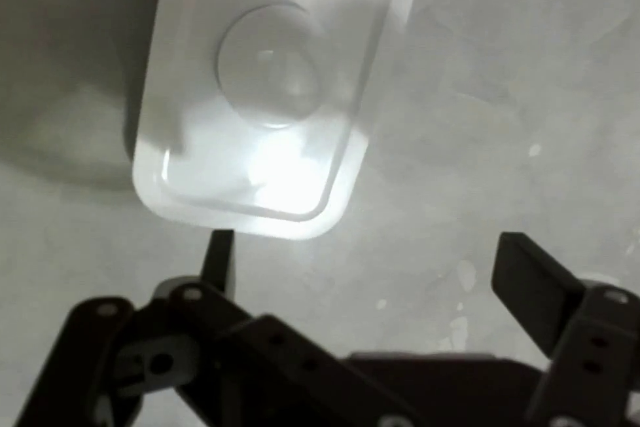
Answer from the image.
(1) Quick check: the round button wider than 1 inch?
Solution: Yes
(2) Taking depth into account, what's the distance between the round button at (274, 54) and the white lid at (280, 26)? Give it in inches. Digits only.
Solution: 0.5
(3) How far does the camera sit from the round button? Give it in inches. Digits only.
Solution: 9.4
